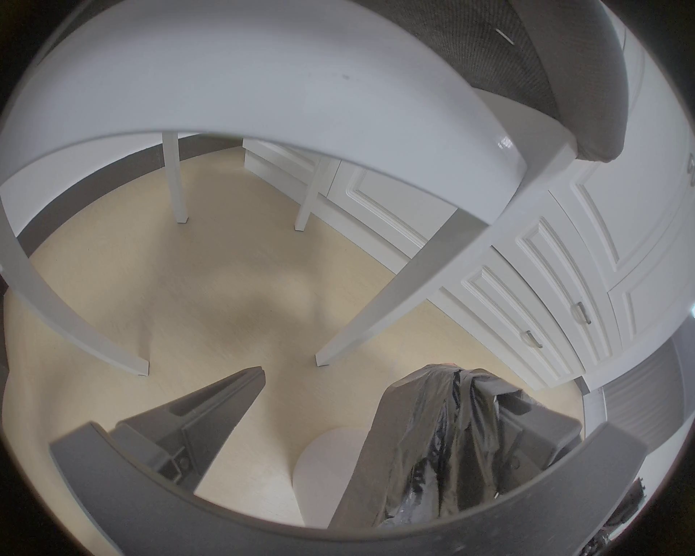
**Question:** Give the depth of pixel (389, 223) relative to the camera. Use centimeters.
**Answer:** 48.4 cm

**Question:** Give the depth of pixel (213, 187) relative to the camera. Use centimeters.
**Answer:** 49.0 cm

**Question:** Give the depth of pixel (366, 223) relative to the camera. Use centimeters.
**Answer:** 51.8 cm

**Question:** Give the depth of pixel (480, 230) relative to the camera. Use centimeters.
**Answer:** 8.9 cm

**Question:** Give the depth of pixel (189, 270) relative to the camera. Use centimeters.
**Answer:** 32.9 cm

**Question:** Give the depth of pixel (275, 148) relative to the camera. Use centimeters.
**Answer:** 49.8 cm

